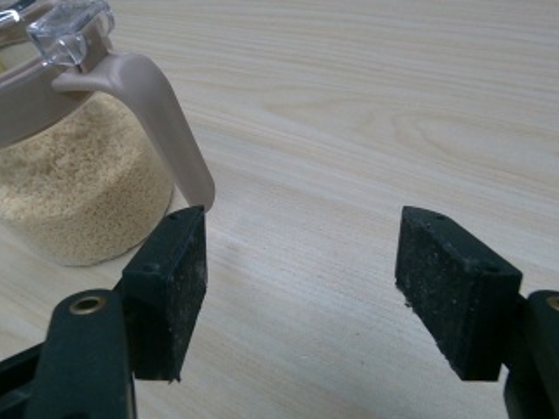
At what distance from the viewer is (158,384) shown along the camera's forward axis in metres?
0.144

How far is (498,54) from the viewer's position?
0.248 metres

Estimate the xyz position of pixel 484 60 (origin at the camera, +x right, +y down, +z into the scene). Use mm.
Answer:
(132, -96, 246)

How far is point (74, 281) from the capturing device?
0.175 meters

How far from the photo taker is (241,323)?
0.510ft

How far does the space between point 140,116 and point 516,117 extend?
7.82 inches

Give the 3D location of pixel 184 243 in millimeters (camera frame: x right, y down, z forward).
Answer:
(-20, 7, 81)

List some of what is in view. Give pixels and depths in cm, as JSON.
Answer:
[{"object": "jar", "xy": [49, 149], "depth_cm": 13.7}]

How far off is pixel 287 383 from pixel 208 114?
167mm

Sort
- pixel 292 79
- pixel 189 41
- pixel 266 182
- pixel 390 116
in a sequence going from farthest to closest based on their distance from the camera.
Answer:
pixel 189 41
pixel 292 79
pixel 390 116
pixel 266 182

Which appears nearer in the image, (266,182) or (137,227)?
(137,227)

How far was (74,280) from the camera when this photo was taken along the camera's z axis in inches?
6.91

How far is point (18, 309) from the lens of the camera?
0.555 feet

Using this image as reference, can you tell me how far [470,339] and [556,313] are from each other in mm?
15

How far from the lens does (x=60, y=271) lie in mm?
179

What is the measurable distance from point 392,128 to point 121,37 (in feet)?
0.792

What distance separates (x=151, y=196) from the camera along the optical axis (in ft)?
0.582

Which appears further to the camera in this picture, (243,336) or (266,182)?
(266,182)
